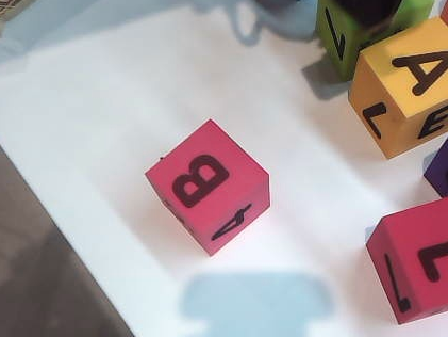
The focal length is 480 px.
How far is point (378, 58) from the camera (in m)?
0.275
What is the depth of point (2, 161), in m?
1.254
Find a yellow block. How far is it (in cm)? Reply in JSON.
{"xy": [419, 79], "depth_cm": 26.7}
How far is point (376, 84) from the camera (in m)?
0.277
